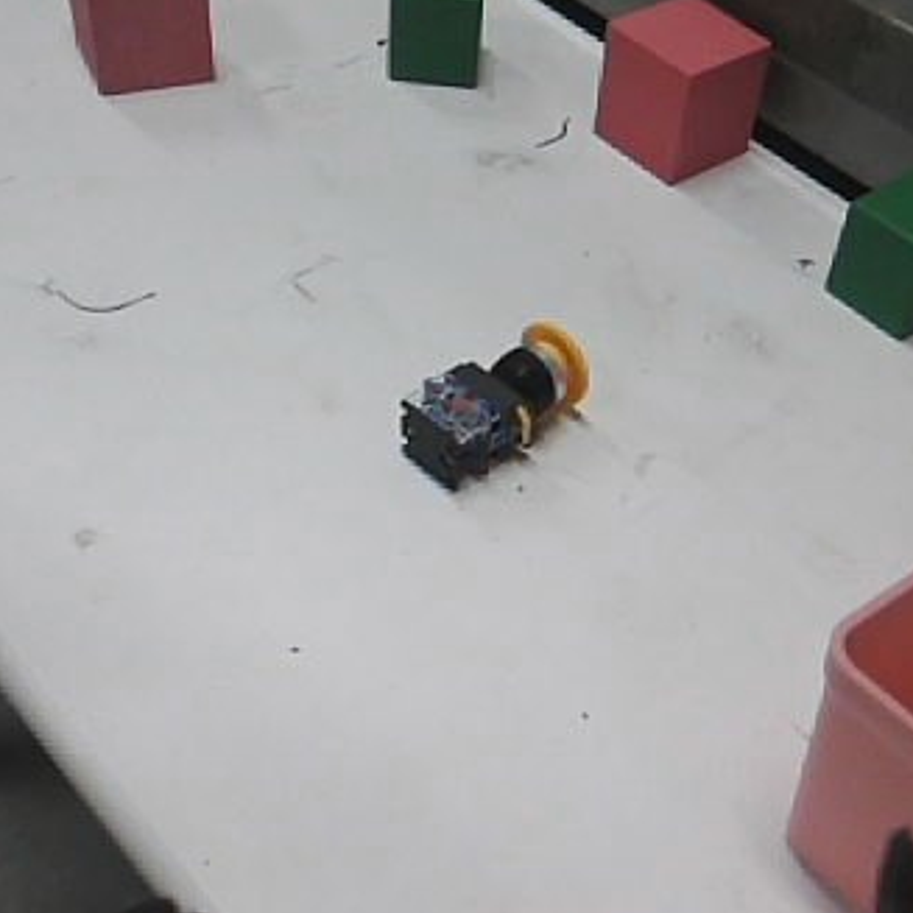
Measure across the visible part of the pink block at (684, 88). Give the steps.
Physical size ≈ 8.0 cm
Edge pixels: (604, 71), (757, 105)
Apparent size = √((757 - 604)² + (105 - 71)²) = 157 px
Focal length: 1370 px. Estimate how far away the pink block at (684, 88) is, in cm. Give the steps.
Distance = focal length · physical size / apparent size = 1370 · 8.0 / 157 = 69.8 cm
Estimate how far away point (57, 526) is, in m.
0.524
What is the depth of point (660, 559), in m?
0.546
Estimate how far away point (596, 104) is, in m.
0.752
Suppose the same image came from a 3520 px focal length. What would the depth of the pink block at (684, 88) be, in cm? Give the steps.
Distance = focal length · physical size / apparent size = 3520 · 8.0 / 157 = 179.4 cm
